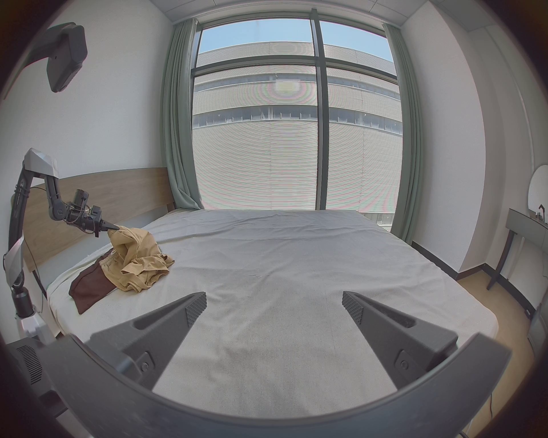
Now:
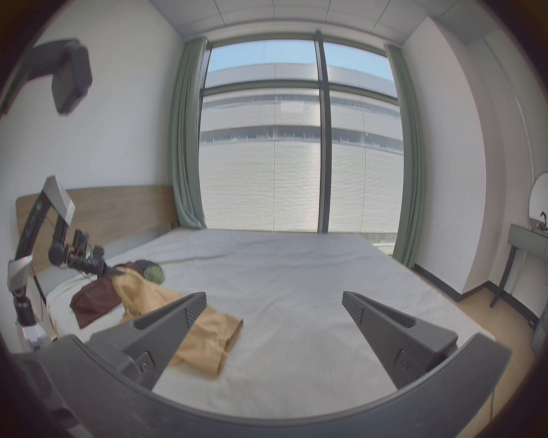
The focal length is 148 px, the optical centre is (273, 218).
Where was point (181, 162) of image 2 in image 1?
[176, 144]
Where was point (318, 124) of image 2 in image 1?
[314, 104]
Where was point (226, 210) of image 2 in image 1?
[223, 191]
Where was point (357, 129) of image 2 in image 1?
[355, 108]
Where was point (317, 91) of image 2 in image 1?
[313, 70]
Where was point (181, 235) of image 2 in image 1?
[177, 216]
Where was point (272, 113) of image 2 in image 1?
[268, 92]
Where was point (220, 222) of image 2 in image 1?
[217, 202]
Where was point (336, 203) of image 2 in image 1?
[334, 183]
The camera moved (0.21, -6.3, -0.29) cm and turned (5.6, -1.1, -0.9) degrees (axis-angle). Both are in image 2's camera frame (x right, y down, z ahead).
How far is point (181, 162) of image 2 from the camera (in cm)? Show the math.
Same point in image 1: (176, 144)
Lens distortion: too large to triangulate
Estimated depth ≈ 131.1 cm
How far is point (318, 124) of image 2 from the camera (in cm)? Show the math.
Same point in image 1: (314, 104)
Lens distortion: too large to triangulate
Estimated depth ≈ 138.2 cm
